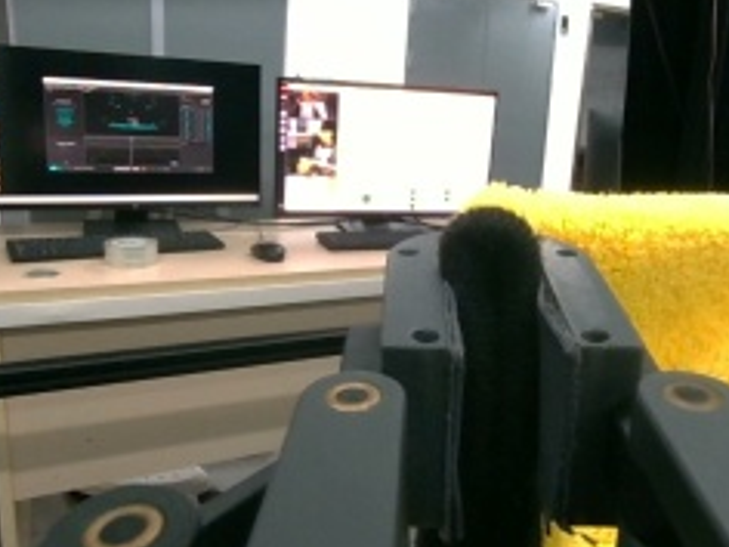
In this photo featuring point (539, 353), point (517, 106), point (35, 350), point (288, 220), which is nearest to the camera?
point (539, 353)

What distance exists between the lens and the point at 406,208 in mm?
1841

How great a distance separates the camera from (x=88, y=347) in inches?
49.51

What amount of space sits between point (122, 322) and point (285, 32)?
1019 millimetres

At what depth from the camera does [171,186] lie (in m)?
1.651

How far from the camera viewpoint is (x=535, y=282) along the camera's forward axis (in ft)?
0.260

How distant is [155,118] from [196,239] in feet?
0.990

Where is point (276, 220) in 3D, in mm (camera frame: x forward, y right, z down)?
(1828, -233, -142)

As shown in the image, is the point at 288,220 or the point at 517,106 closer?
the point at 288,220

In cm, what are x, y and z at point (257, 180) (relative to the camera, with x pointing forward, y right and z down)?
(173.1, -26.8, -23.7)

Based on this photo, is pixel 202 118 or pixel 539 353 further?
pixel 202 118

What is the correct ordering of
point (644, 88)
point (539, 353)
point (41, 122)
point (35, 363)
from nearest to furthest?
1. point (539, 353)
2. point (35, 363)
3. point (644, 88)
4. point (41, 122)

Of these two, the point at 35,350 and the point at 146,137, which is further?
the point at 146,137

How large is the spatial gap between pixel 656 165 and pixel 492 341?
1.454m

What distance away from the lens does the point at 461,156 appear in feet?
6.032

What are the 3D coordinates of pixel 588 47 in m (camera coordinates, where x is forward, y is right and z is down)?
(5.226, 1.808, -1.818)

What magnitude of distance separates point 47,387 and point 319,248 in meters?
0.771

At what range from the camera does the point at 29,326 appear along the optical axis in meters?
1.201

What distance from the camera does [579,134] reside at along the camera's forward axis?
5.404 metres

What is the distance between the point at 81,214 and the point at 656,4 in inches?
54.97

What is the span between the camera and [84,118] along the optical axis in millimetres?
1538

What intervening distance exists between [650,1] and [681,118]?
0.822 feet

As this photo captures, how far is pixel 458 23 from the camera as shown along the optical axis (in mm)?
4651
